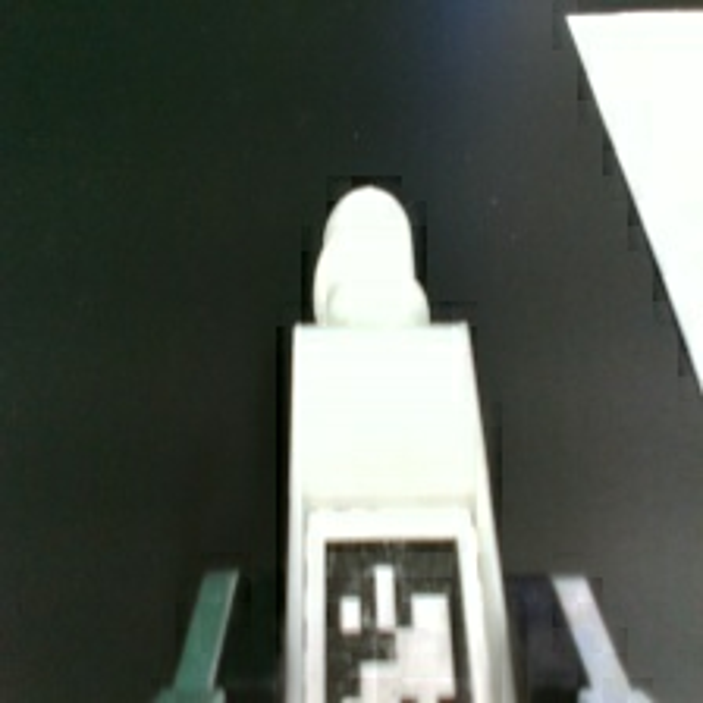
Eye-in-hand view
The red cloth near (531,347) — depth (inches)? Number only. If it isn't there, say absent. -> absent
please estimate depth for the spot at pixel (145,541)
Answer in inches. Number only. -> 4.1
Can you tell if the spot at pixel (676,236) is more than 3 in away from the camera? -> yes
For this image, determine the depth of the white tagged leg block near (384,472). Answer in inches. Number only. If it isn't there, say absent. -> 2.9
